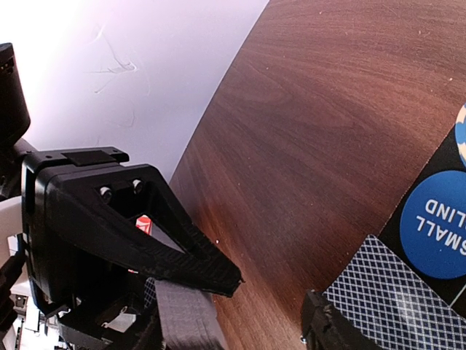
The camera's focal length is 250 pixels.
If I wanted my jaws lined up with the blue disc seen at 432,224, how far would I slide sideways?
The horizontal offset in the image from the tool tip to the blue disc seen at 432,224 is 3.4 in right.
At what distance from the camera does the blue disc seen at 432,224 appear?
The depth of the blue disc seen at 432,224 is 3.3 in.
Which direction along the image's vertical axis must the gripper shift to point at the blue disc seen at 432,224?
To line up on the blue disc seen at 432,224, the camera view shows the gripper should go up.
